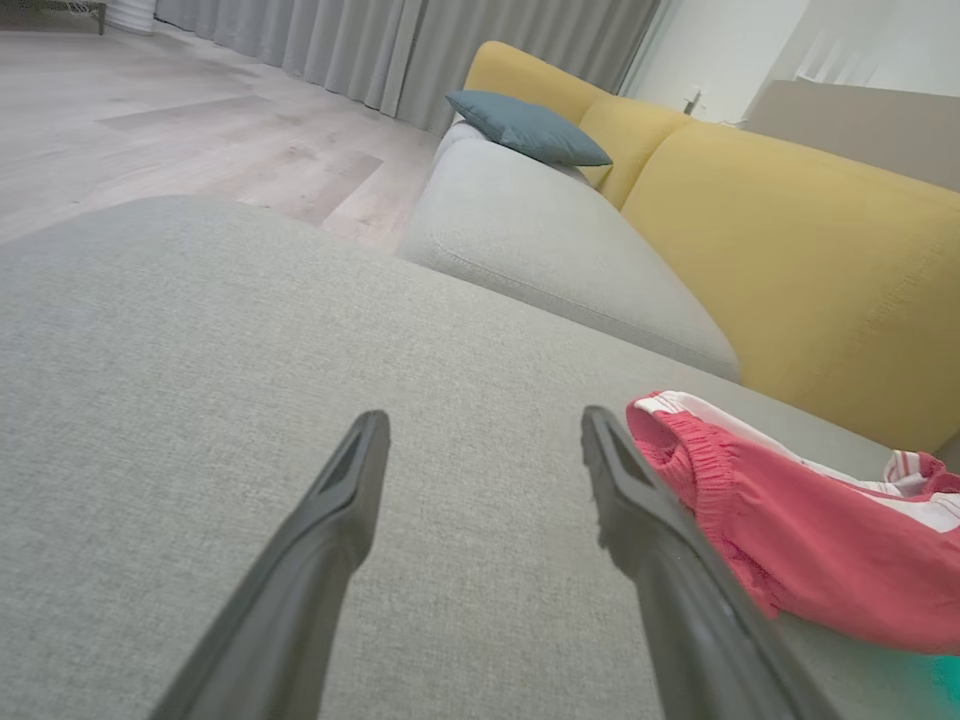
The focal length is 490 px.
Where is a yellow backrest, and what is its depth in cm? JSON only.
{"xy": [879, 291], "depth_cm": 64.5}
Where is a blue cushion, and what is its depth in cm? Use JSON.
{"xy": [524, 126], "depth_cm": 162.1}
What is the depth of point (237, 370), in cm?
25.7
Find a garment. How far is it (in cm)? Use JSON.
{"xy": [844, 551], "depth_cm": 24.2}
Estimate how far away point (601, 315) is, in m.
0.697
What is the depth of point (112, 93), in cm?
163.3
